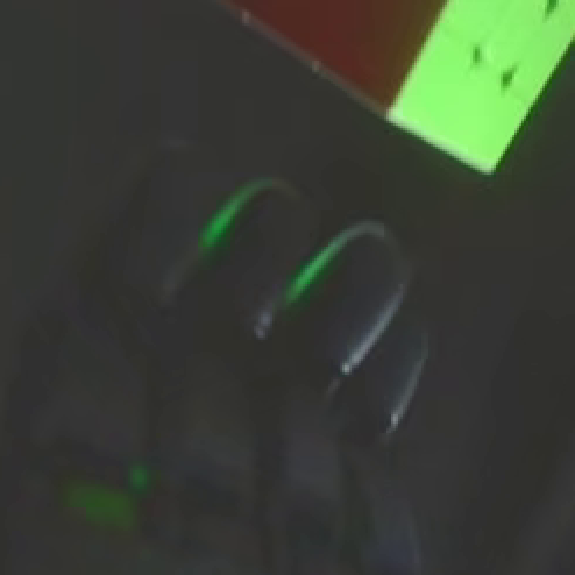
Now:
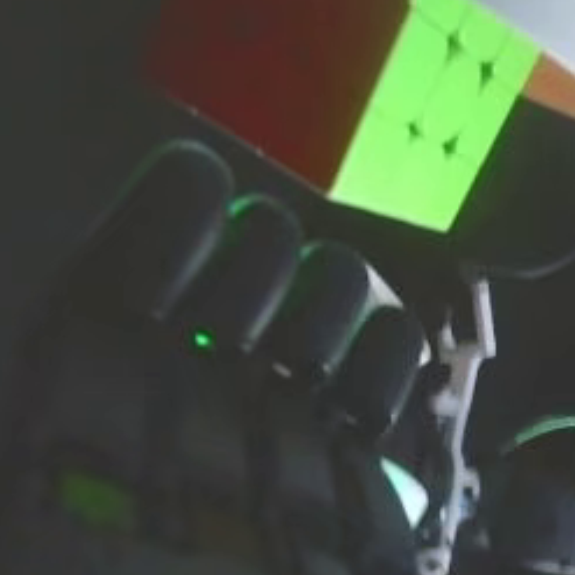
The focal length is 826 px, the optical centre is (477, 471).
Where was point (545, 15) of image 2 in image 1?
out of view
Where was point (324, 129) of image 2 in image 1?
[389, 42]
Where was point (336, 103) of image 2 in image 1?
[403, 15]
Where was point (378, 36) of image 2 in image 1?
out of view
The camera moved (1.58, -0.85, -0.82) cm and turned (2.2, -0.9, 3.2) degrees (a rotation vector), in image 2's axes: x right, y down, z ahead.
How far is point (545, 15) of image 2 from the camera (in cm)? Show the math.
Same point in image 1: out of view, so can't triangulate
Estimated depth ~ 18.3 cm
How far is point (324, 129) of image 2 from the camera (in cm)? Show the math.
Same point in image 1: (389, 42)
Lens distortion: too large to triangulate
Estimated depth ~ 21.5 cm
